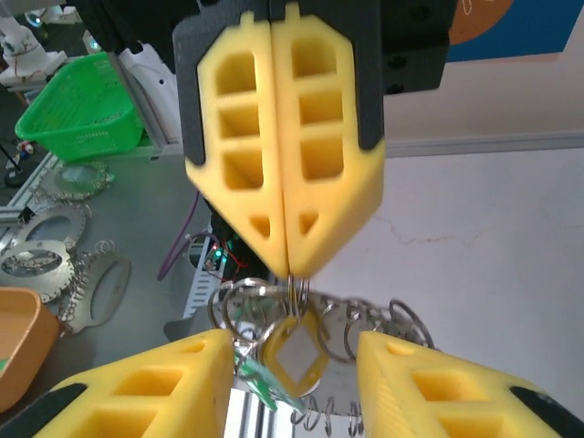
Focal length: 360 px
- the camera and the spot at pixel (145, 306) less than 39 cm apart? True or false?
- False.
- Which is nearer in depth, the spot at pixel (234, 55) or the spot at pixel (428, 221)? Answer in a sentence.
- The closer one is the spot at pixel (234, 55).
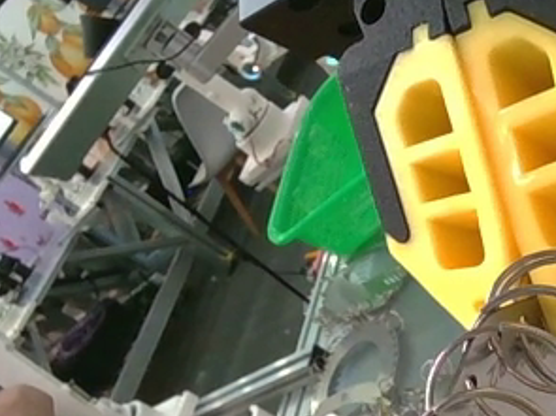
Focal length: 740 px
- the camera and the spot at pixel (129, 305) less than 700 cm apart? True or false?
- True.
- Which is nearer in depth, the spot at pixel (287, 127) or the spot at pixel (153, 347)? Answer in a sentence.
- The closer one is the spot at pixel (287, 127).
